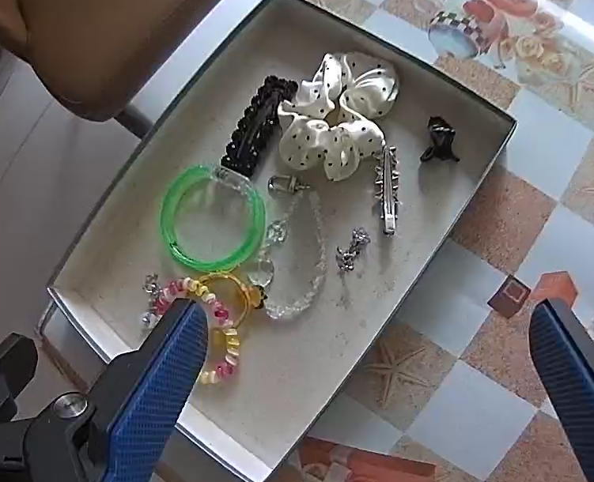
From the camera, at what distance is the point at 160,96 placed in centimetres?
104.5

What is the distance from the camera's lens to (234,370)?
0.327 m

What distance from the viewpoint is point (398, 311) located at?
0.316 m

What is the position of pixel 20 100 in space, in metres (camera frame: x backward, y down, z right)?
(-1.154, -0.354, -0.781)

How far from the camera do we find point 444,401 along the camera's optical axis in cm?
29.8

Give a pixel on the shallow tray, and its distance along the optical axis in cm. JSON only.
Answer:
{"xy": [254, 460], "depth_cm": 31.3}

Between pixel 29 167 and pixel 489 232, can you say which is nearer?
pixel 489 232

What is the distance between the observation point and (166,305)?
0.342 m

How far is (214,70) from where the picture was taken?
0.348 metres

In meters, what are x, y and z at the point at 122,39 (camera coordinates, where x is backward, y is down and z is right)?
(-0.557, -0.248, -0.231)

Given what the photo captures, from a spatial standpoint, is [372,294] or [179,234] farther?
[179,234]

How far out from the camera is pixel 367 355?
31.4 centimetres

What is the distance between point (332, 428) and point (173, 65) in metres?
0.960

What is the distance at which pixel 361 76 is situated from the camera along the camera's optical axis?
322 mm

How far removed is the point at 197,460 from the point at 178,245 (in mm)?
156

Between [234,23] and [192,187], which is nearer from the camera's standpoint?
[192,187]

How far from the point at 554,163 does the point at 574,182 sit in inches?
0.81

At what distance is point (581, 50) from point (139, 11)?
0.520 metres
